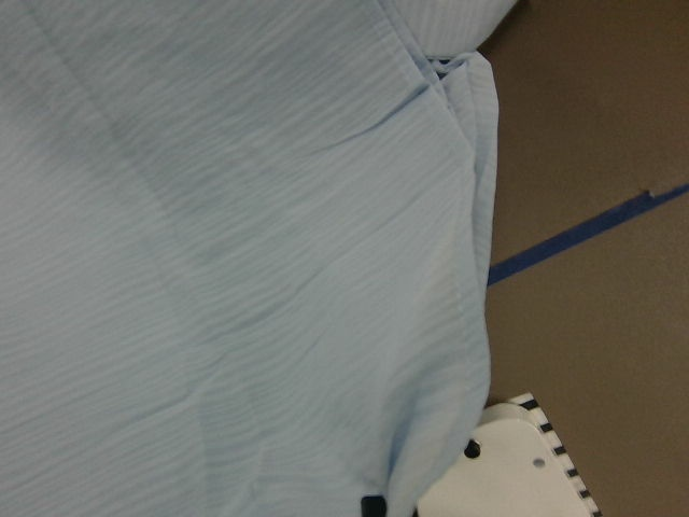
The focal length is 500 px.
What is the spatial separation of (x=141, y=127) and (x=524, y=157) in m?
0.204

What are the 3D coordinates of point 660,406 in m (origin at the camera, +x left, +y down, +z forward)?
(-0.181, 0.086, 0.285)

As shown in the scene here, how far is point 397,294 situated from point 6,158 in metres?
0.235

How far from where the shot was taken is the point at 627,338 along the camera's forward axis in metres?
0.274

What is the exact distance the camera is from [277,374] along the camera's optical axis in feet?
0.944

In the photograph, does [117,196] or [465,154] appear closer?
[465,154]

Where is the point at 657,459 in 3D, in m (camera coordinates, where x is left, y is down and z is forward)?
(-0.188, 0.122, 0.299)

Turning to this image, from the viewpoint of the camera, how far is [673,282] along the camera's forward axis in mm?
261

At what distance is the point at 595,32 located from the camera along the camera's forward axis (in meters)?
0.231

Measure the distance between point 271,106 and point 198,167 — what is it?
0.182ft

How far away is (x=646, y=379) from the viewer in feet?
0.920

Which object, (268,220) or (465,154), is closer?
(465,154)

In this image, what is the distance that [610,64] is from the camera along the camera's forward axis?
0.234 m

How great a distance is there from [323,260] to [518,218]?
107 mm

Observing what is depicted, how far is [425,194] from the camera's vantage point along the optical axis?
26.2cm

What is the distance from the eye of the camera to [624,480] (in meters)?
0.307

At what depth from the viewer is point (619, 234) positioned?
258mm

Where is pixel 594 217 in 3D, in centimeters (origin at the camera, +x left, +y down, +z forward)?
(-12.9, -2.1, 25.8)

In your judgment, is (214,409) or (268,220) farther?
(214,409)

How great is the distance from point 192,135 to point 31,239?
12.3cm

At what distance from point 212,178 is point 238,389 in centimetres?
12.5
